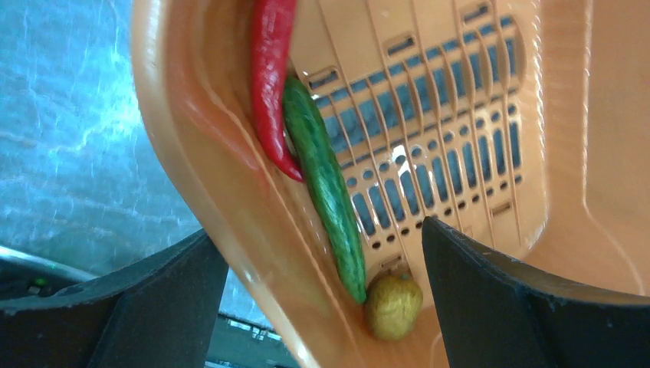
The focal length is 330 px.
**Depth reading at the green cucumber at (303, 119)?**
23.1 cm.

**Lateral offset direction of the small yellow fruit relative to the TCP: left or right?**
Right.

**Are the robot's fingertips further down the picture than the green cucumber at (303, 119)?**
Yes.

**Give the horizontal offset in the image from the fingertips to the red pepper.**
3.8 cm left.

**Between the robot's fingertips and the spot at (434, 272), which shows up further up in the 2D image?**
The robot's fingertips.

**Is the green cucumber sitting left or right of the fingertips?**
Left.

